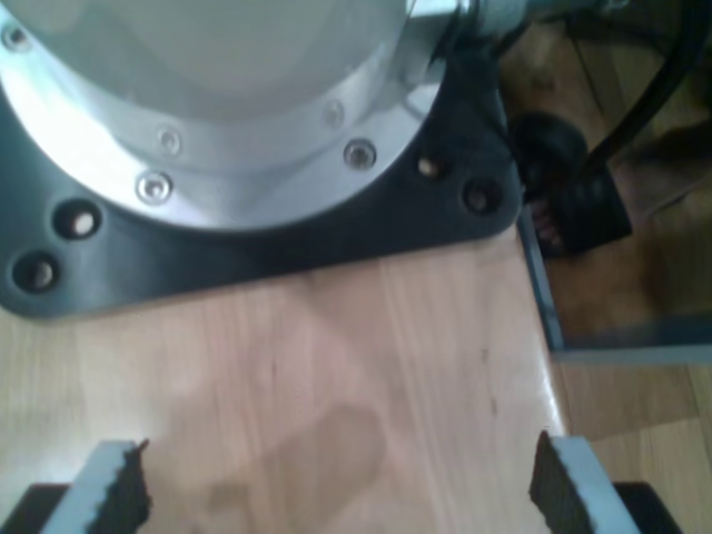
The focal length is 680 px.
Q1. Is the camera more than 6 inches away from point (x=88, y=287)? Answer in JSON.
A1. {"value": true}

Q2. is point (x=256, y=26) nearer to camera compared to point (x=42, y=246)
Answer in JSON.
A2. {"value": true}

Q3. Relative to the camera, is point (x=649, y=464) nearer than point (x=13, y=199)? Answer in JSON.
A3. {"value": false}

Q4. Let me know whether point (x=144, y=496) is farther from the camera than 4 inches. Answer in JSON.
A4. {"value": true}

